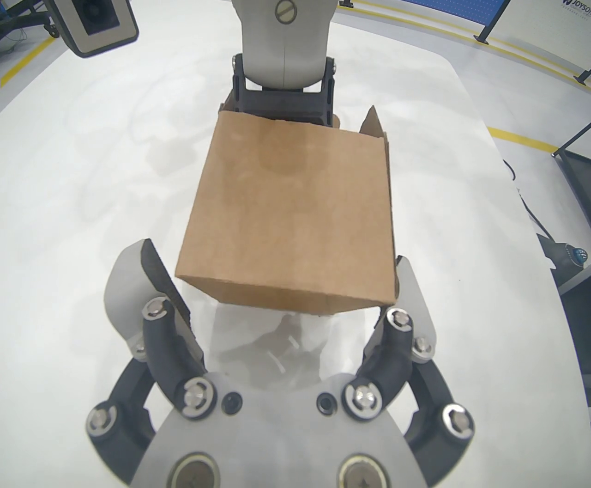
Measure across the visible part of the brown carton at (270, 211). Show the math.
Actual size ≈ 8.4 cm
Opposite edges: (191, 213), (390, 210)
Size in the image = sqrt((390 - 191)^2 + (213 - 210)^2) = 199 px
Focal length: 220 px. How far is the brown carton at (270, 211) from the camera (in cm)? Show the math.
Depth = focal length * actual size / size in the image = 220 * 8.4 / 199 = 9.3 cm
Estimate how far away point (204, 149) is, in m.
0.21
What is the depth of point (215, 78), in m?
0.26
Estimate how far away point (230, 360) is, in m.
0.14
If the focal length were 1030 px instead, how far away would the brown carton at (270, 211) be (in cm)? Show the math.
Depth = focal length * actual size / size in the image = 1030 * 8.4 / 199 = 43.5 cm
